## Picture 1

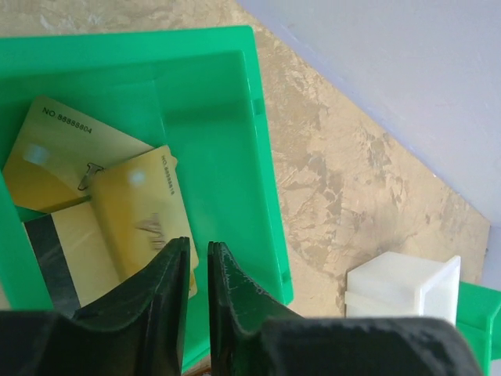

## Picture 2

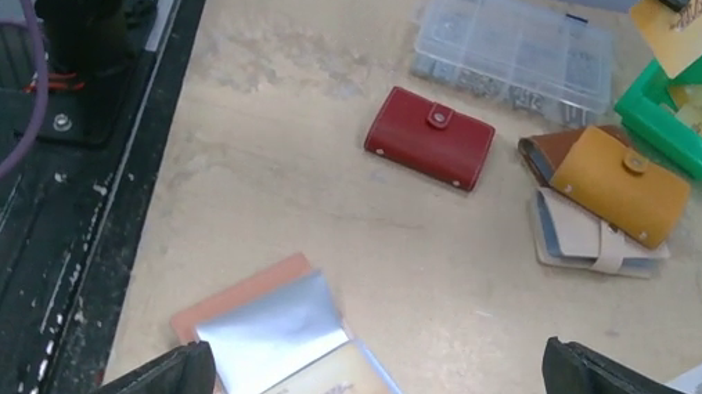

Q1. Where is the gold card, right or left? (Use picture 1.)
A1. Left

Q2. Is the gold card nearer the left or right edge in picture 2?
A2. Right

